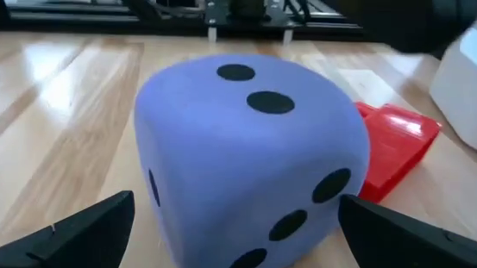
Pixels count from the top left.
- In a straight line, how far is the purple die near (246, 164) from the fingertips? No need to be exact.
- 0.03 meters
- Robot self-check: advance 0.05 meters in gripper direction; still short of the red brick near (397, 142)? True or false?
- true
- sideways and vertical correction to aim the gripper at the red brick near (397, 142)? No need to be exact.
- 0.10 meters right and 0.00 meters up
